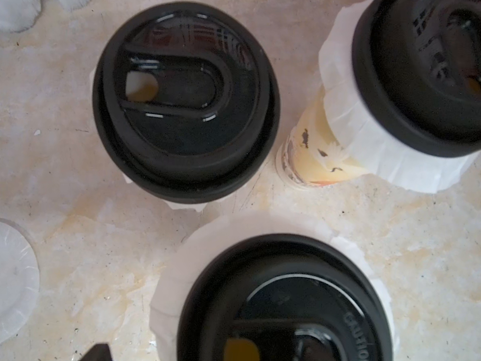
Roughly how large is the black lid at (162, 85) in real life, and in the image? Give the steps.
True size ≈ 8.1 cm
Edge pixels: (106, 45), (264, 158)
Apparent size = √((264 − 106)² + (158 − 45)²) = 194 px
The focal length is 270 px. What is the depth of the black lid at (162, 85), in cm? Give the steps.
Depth = focal length × true size / apparent size = 270 × 8.1 / 194 = 11.3 cm
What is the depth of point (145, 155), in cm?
11.0
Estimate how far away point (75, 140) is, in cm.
29.8
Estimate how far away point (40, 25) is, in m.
0.312
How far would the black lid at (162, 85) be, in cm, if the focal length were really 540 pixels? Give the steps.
Depth = focal length × true size / apparent size = 540 × 8.1 / 194 = 22.5 cm
